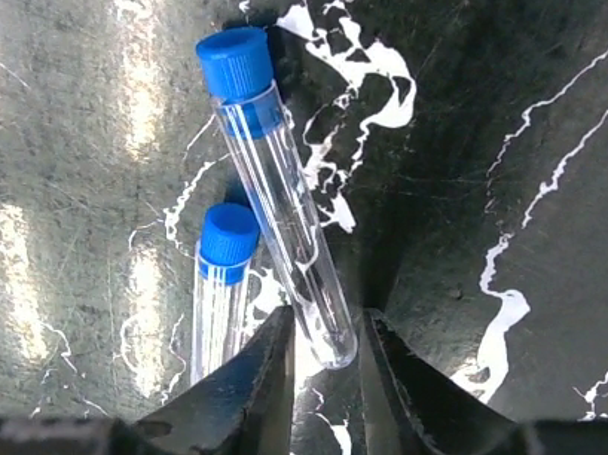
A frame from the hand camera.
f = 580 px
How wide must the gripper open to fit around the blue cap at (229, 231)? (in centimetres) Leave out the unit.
1.2
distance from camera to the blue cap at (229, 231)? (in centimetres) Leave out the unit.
12.9
